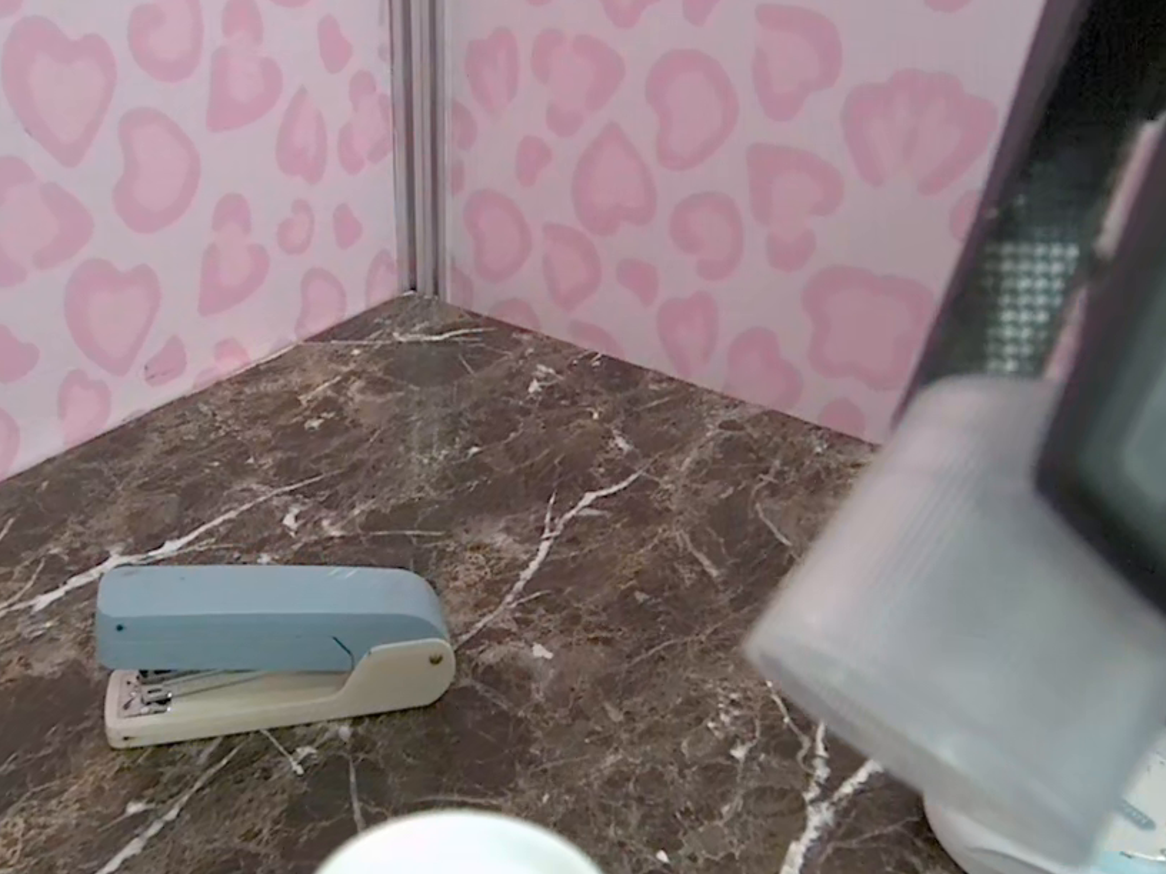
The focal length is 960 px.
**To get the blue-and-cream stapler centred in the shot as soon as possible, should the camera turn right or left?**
left

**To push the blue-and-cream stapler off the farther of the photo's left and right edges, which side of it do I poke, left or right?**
left

